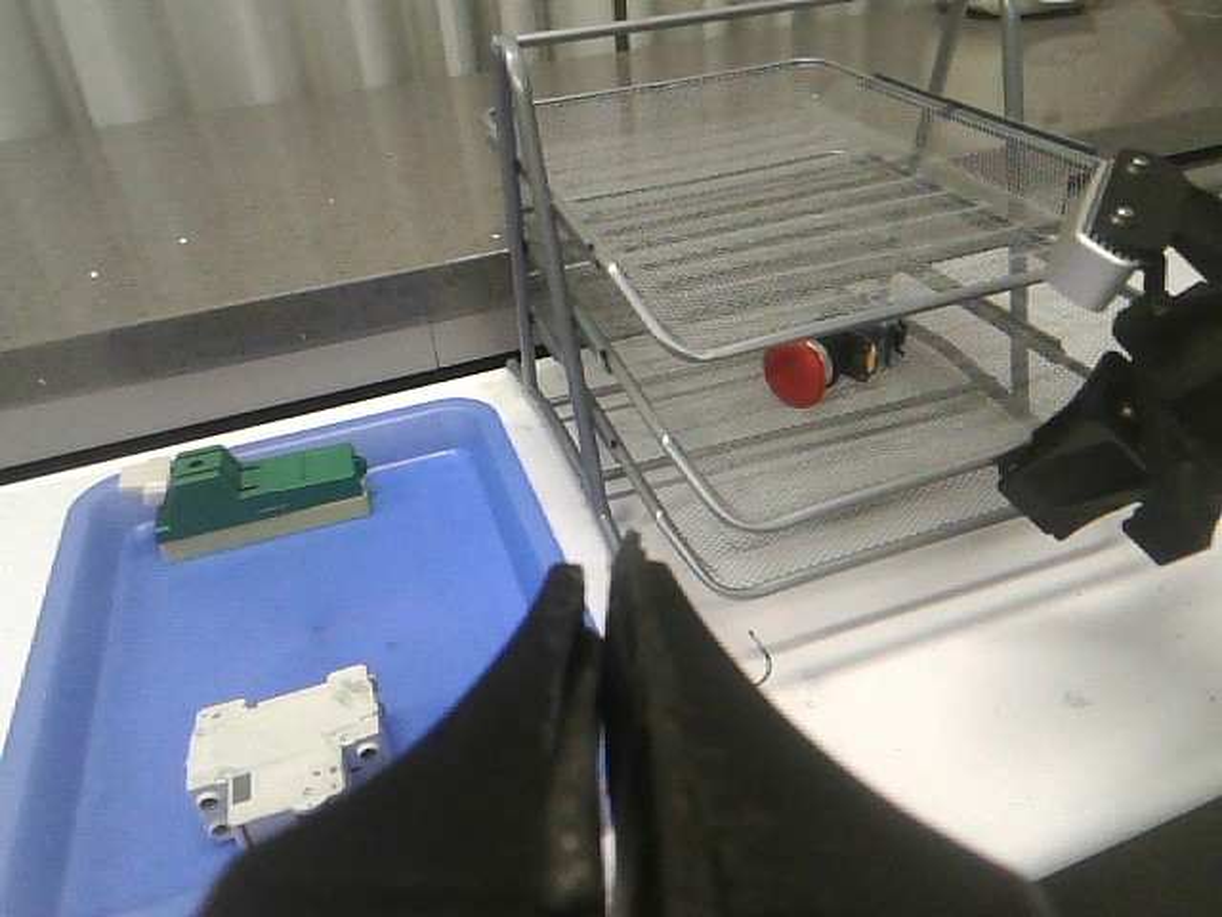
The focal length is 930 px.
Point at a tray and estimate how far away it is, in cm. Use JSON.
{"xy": [778, 201], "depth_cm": 55.2}
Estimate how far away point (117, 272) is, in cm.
69.9
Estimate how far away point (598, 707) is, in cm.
10.1
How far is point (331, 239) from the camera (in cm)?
72.8
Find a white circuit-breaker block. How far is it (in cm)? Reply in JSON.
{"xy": [264, 763], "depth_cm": 38.1}
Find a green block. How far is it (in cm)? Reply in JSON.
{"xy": [222, 505], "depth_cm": 54.3}
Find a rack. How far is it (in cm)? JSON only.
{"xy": [715, 218], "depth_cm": 53.7}
